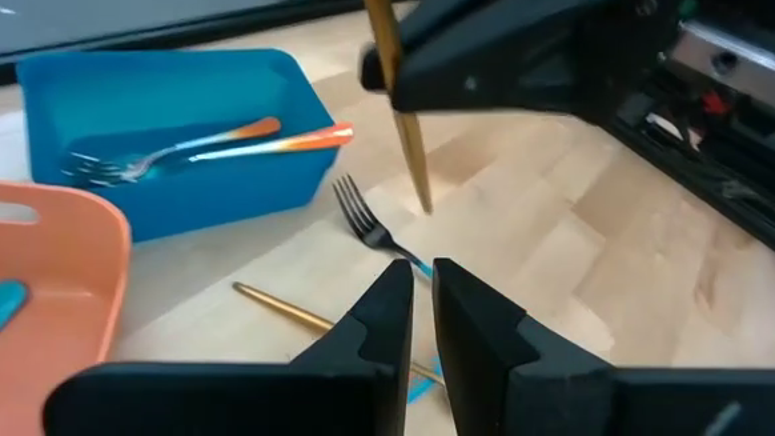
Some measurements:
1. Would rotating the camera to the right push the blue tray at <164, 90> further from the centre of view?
yes
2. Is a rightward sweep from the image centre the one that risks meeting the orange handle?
no
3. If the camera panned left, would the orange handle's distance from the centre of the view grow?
no
